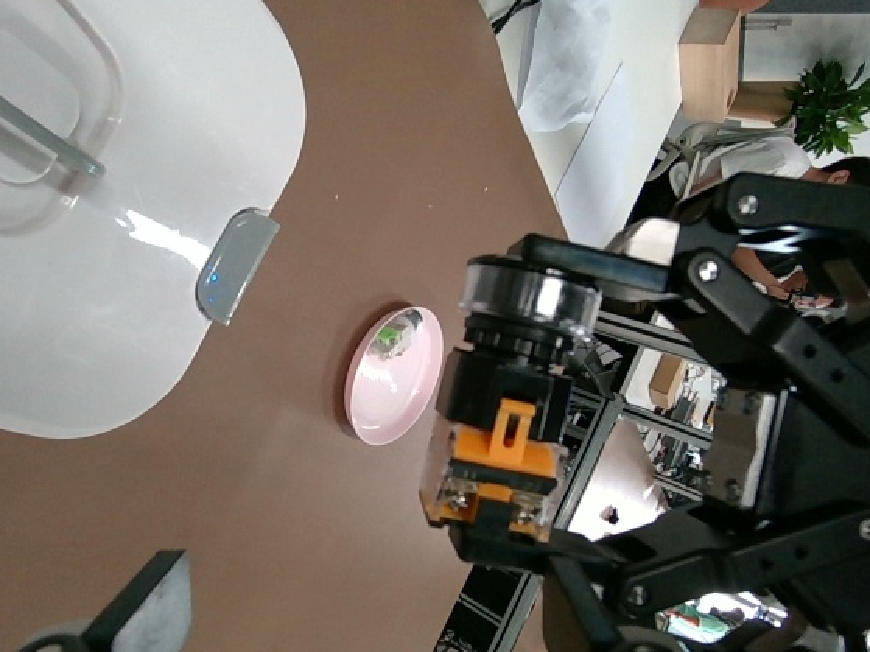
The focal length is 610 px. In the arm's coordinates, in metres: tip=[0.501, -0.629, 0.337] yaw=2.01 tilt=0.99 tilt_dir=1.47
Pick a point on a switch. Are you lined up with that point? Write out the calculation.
Switch: pixel (501, 444)
Where the gripper would land if it went straight down: (45, 377)
Error right in the image ≈ 0.031 m
Error up in the image ≈ 0.040 m (measured in the arm's xy plane; from this camera angle, the point appears below the landing spot)
Image right, in the arm's axes = (cos(yaw), sin(yaw)) = (cos(2.01), sin(2.01)) = (-0.425, 0.905)
Image up, in the arm's axes = (-sin(yaw), cos(yaw)) = (-0.905, -0.425)
Move = error right × image right + error up × image up = 0.031 × (-0.425, 0.905) + 0.040 × (-0.905, -0.425) = (-0.049, 0.011) m
Target = tip + move = (0.501, -0.629) + (-0.049, 0.011) = (0.452, -0.618) m
Distance to move = √((-0.049)² + 0.011²) = 0.050 m
Lined up (within 0.02 m)? 0.050 ≥ 0.02, so no
